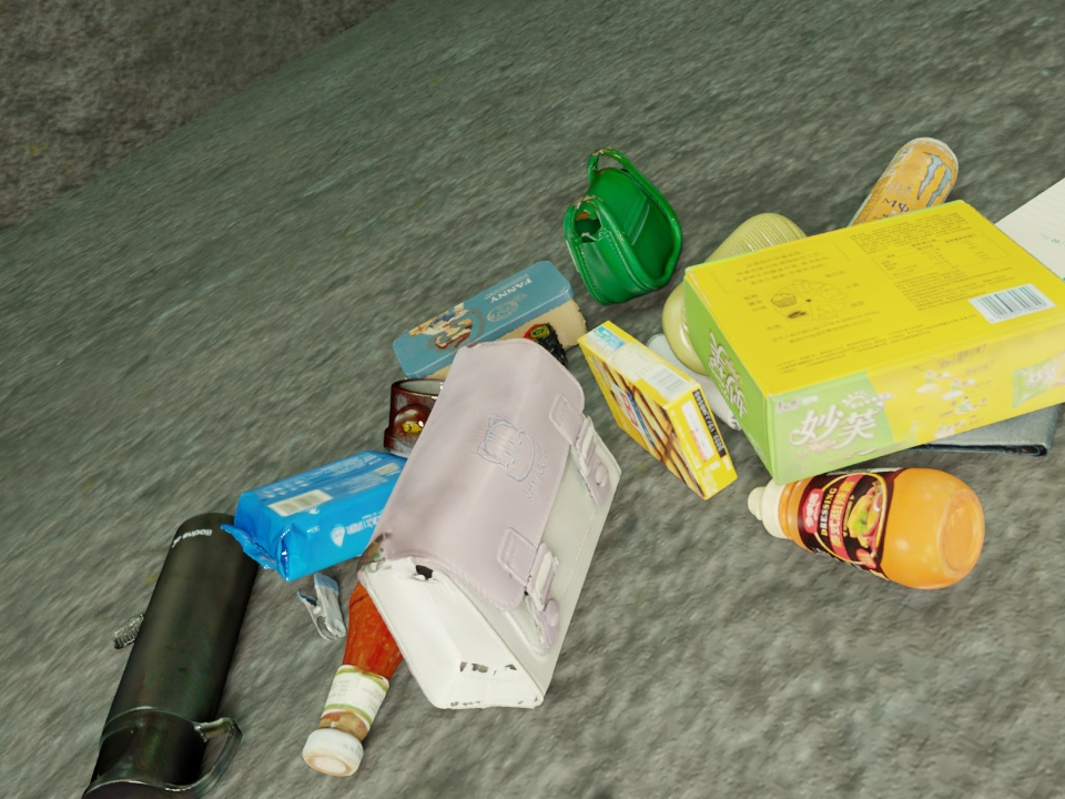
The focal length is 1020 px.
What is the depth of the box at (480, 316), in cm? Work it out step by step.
Opposite edges: (405, 376), (572, 289)
Real size ≈ 17.4 cm
Size in the image = √((572 − 405)² + (376 − 289)²) = 188 px
Distance from the camera = focal length × real size / size in the image = 1020 × 17.4 / 188 = 94.4 cm
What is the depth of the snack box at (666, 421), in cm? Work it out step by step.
Opposite edges: (580, 337), (736, 478)
Real size ≈ 15.2 cm
Size in the image = √((736 − 580)² + (478 − 337)²) = 210 px
Distance from the camera = focal length × real size / size in the image = 1020 × 15.2 / 210 = 73.8 cm
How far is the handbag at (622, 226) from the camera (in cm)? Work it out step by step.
Opposite edges: (610, 148), (610, 304)
Real size ≈ 14.6 cm
Size in the image = 304 − 148 = 156 px
Distance from the camera = focal length × real size / size in the image = 1020 × 14.6 / 156 = 95.5 cm
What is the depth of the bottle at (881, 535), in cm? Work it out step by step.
Opposite edges: (748, 510), (983, 510)
Real size ≈ 13.9 cm
Size in the image = 983 − 748 = 235 px
Distance from the camera = focal length × real size / size in the image = 1020 × 13.9 / 235 = 60.3 cm
